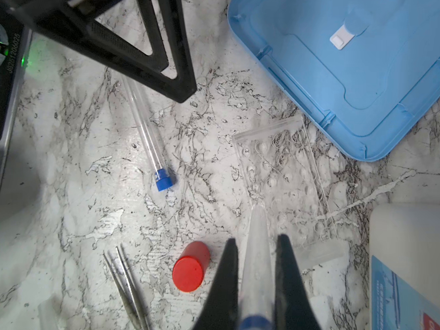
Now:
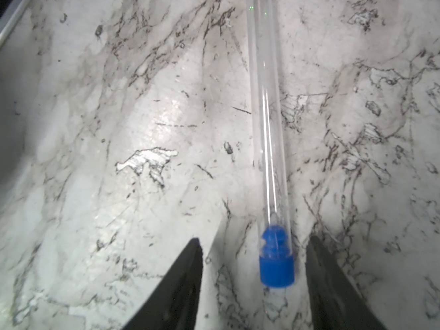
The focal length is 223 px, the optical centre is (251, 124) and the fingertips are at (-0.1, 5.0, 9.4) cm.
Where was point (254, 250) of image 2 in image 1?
[156, 183]
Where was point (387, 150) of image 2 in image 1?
[203, 120]
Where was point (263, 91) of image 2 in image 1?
[142, 115]
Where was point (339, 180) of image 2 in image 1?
[186, 140]
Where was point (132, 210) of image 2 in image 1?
[99, 187]
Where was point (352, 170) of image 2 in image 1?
[190, 134]
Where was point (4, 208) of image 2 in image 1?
[41, 209]
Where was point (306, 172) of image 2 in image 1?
[171, 142]
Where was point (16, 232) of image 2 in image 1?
[51, 216]
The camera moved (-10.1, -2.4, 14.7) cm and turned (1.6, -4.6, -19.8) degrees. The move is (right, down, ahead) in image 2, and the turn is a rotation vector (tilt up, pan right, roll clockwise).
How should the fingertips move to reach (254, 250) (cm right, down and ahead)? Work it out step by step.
Same point in image 1: (156, 183)
Lens distortion: small
Corrected for the turn = (156, 183) rotated by (-1.6, 4.6, 19.8) degrees = (161, 156)
Disparity in y = 156 - 250 = -94 px
Pixels from centre = 156 - 124 = 32 px
Depth = (focal length * move down - pixels from centre * move ahead) / disparity = (223 * (-2.4) - 32 * 14.7) / (-94) = (-535.2 - 470.4) / (-94) = -1005.6 / (-94) = 10.7 cm
Right of the camera: about 0.2 cm
Down from the camera: about 5.7 cm
Offset = (right, down, depth) - fingertips = (0.2, 5.7, 10.7) - (-0.1, 5.0, 9.4) = (0.3, 0.7, 1.3) cm
Is that point where the fingertips would close? maybe
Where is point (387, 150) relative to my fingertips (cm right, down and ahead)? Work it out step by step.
Same point in image 1: (203, 120)
Lens distortion: small
Corrected for the turn = (203, 120) rotated by (-1.6, 4.6, 19.8) degrees = (224, 113)
Disparity in x = 224 - 387 = -163 px
Pixels from centre = 224 - 251 = -27 px
Depth = (focal length * move right - pixels from centre * move ahead) / disparity = (223 * (-10.1) - (-27) * 14.7) / (-163) = (-2252.3 - (-396.9)) / (-163) = -1855.4 / (-163) = 11.4 cm
Right of the camera = (x - centre x) * depth / focal length = (387 - 251) * 11.4 / 223 = 7.0 cm
Down from the camera = (y - centre y) * depth / focal length = (150 - 124) * 11.4 / 223 = 1.3 cm
Offset = (right, down, depth) - fingertips = (7.0, 1.3, 11.4) - (-0.1, 5.0, 9.4) = (7.1, -3.7, 2.0) cm
Is that point where the fingertips would close? no
